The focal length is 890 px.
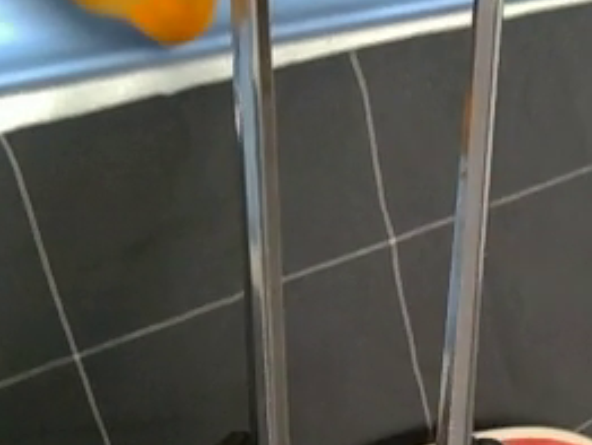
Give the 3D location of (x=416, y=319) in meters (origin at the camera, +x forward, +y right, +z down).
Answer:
(0.272, 0.038, 0.030)

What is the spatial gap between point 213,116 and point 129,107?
0.071 feet

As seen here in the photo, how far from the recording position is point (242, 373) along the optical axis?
24.9 centimetres

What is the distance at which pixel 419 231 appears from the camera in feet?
0.886

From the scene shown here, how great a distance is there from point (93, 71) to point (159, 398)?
0.085m

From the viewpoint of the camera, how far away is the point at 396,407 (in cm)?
27.2

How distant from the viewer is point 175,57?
234mm

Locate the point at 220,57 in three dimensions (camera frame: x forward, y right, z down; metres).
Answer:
(0.240, -0.019, -0.041)

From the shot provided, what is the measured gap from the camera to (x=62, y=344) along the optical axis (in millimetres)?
228

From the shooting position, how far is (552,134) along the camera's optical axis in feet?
0.944

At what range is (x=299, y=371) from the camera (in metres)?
0.257

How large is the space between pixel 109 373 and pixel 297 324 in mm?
54

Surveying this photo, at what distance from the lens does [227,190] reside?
243mm

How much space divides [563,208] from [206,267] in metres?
0.125

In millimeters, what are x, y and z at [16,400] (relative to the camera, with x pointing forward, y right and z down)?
(225, -69, 45)

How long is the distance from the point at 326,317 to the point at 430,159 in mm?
57

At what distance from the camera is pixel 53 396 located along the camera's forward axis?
0.748 ft
